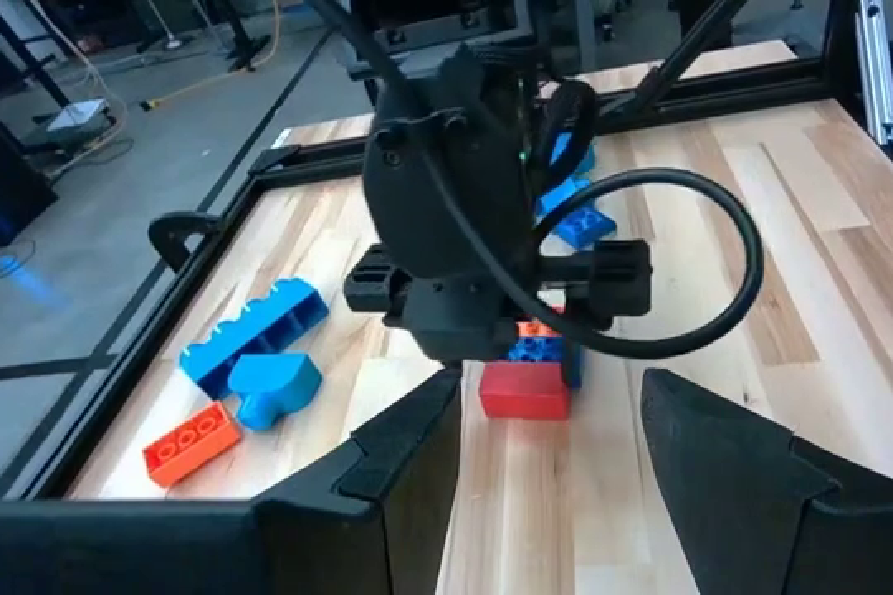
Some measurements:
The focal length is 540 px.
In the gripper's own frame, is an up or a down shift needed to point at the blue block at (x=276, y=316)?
Down.
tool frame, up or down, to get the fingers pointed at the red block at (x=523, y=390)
Down.
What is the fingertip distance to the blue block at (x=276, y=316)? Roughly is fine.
Approx. 426 millimeters.
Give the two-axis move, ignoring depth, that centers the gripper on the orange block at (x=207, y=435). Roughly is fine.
238 millimeters to the left, 182 millimeters down.
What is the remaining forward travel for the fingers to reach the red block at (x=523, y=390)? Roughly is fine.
Approx. 229 millimeters.
